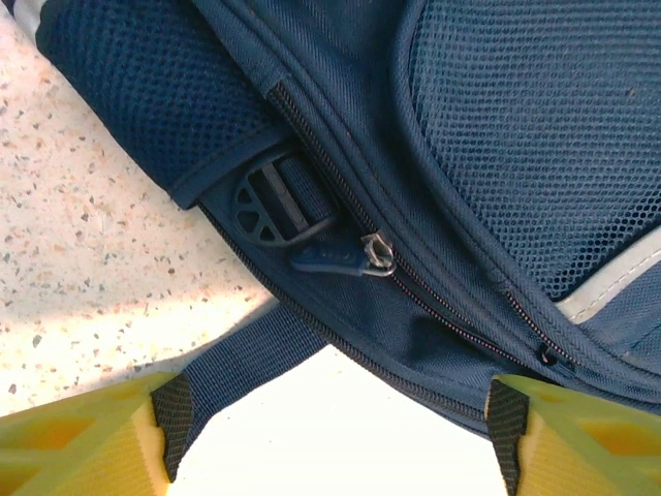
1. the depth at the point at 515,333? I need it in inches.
4.9 inches
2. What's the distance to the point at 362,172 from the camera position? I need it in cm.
11.0 centimeters
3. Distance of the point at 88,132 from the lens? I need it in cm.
15.6 centimeters
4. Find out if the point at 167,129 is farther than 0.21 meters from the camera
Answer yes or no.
no
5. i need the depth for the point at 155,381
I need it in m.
0.084 meters
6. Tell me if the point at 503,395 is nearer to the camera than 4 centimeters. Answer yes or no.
no
